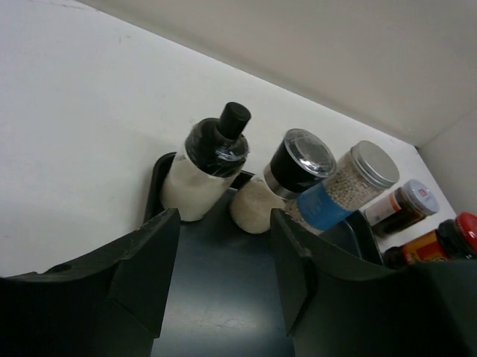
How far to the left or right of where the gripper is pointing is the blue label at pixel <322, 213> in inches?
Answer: 4.4 in right, roughly.
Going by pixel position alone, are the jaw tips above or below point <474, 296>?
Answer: The jaw tips appear above point <474, 296> in the shot.
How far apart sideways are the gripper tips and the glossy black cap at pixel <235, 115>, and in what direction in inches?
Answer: It's 0.3 in right.
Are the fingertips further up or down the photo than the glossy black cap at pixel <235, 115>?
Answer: In the photo, the fingertips appear further down.
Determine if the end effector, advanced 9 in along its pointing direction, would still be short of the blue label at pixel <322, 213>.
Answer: No.
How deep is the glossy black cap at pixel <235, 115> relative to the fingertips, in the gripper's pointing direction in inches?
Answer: Estimated 4.6 in.
